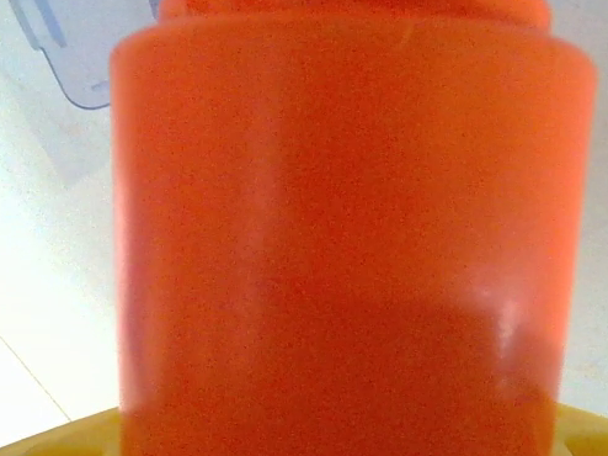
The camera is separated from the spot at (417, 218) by 0.049 m.
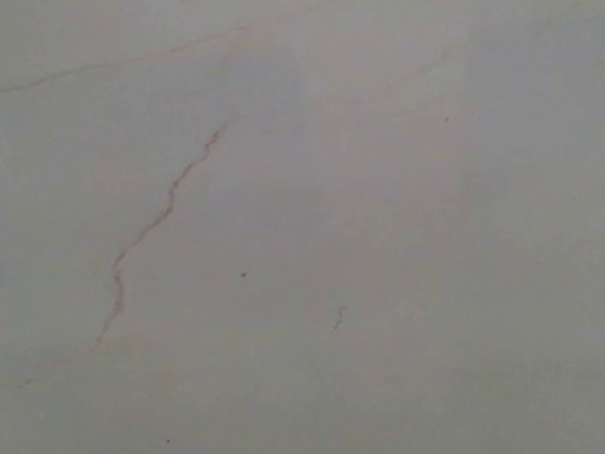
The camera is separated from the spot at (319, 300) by 0.196 m.
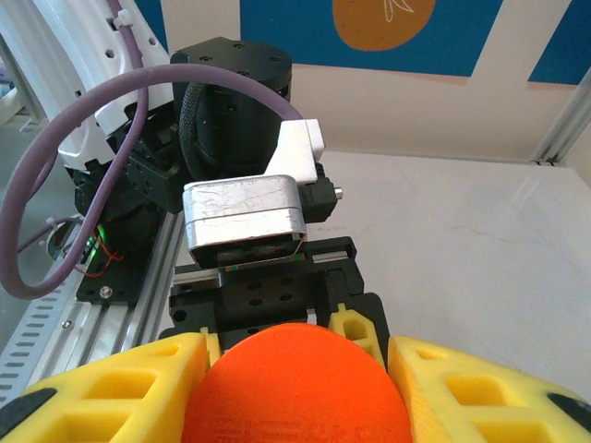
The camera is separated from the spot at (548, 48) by 0.617 m.
